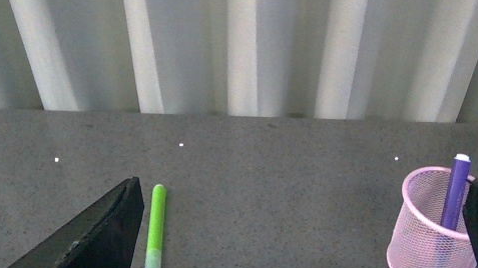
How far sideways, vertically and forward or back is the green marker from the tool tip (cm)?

left 12.5 cm, down 25.6 cm, forward 23.1 cm

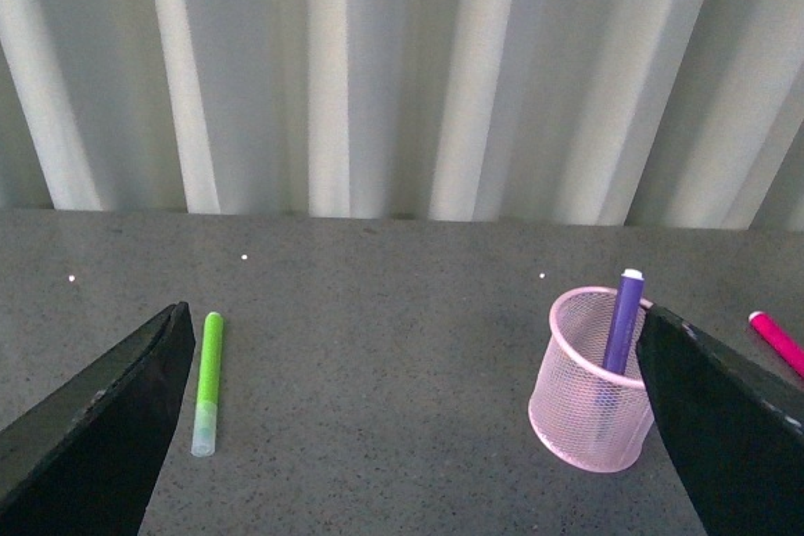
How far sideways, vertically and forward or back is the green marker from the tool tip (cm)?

left 12.9 cm, down 25.6 cm, forward 25.1 cm

